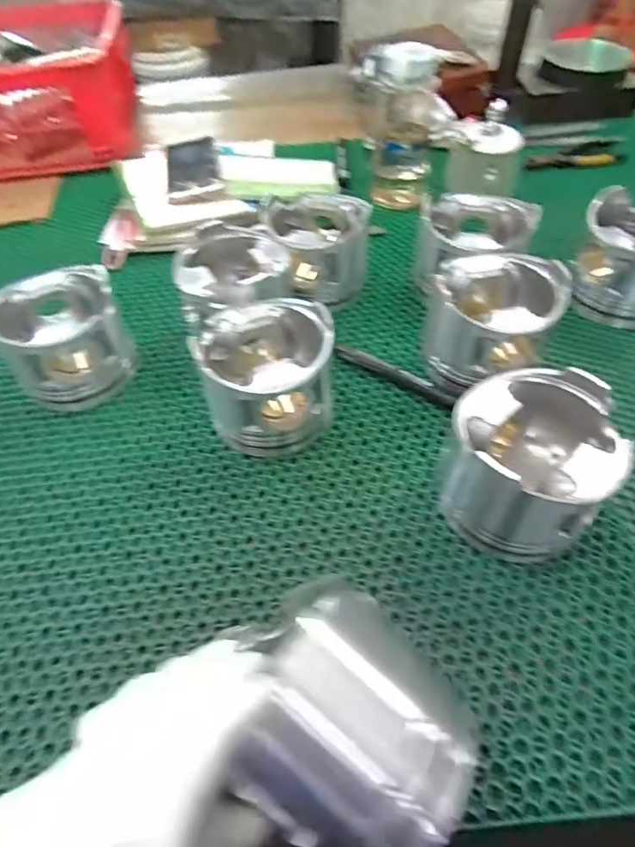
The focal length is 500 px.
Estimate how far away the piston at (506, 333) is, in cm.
47.1
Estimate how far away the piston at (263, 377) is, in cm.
44.6
